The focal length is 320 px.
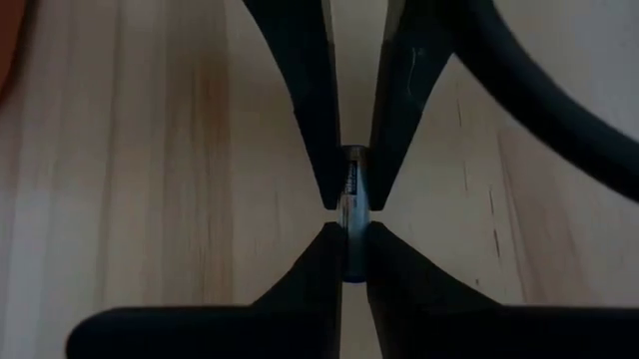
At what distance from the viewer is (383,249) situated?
3.30 inches

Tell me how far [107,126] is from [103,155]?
13mm

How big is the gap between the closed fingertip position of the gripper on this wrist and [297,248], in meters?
0.025

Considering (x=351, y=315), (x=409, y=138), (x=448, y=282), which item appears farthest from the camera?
(x=351, y=315)

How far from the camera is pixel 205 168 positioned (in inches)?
5.16

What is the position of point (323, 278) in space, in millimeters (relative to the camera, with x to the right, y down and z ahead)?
(0, 20, 68)

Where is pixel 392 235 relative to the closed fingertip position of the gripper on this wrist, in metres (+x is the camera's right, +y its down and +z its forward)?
(0.011, -0.003, -0.015)

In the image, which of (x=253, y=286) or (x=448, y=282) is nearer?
(x=448, y=282)

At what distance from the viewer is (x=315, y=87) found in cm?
8.2

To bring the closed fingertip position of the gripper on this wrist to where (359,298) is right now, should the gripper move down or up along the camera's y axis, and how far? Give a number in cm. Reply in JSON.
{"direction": "down", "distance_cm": 2.4}

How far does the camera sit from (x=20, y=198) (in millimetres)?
129

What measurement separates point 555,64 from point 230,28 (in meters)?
0.145

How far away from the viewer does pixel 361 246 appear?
3.77 inches

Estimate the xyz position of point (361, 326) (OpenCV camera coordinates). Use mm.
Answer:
(15, 52, 117)

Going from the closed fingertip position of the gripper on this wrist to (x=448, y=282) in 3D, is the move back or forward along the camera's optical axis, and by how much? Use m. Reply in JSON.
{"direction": "back", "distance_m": 0.043}

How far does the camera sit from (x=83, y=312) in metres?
0.119

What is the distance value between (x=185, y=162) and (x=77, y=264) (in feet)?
0.184

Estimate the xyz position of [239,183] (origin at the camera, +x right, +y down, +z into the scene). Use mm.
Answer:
(-33, 1, 129)

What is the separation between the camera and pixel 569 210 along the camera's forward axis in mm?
125

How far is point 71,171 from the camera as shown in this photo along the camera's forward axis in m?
0.132

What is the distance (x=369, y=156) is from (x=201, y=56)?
9.5 centimetres

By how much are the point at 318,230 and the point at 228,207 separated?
0.037 meters

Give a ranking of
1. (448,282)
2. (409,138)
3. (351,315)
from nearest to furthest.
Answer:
(448,282)
(409,138)
(351,315)

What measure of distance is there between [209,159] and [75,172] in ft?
0.182

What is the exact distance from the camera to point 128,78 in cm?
14.1

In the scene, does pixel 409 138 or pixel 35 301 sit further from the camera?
pixel 35 301

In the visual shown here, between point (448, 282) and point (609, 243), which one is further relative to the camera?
point (609, 243)
